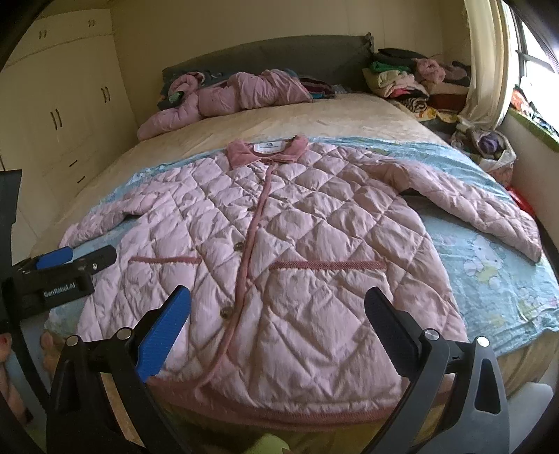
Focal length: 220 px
Is distance camera to point x=135, y=108 smaller than 500 cm?

Yes

Find the real distance, not the image one, between point x=360, y=166 and point x=308, y=282. (in cm)

About 31.3 cm

Assess if point x=411, y=165 is at a larger distance from the camera than point x=308, y=282.

Yes

Is point x=360, y=166 further away from the camera than point x=381, y=243?

Yes

What's the distance to point x=238, y=347 from the camera position, in cm?

About 19.3 cm

